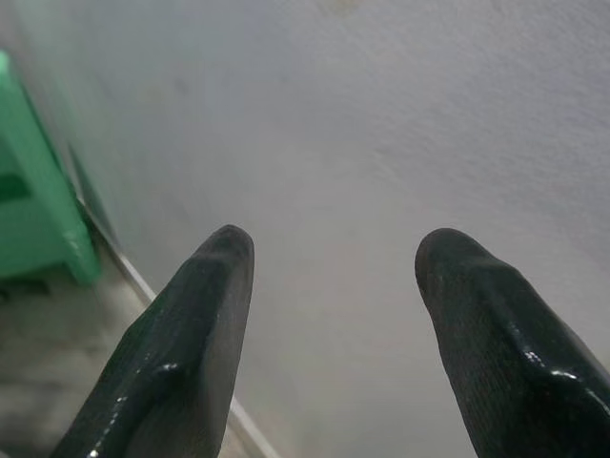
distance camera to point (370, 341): 360 mm
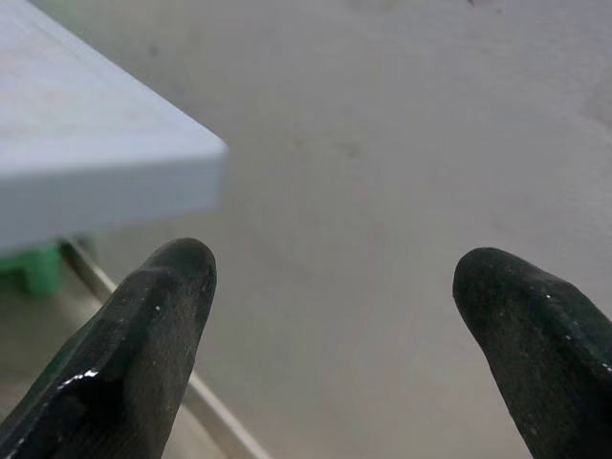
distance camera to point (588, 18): 306 mm
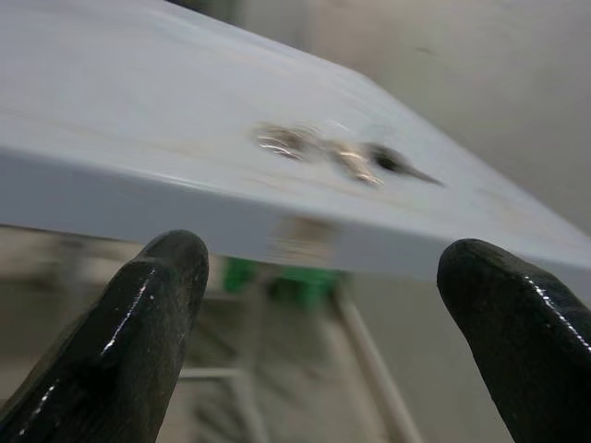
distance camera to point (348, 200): 269 mm
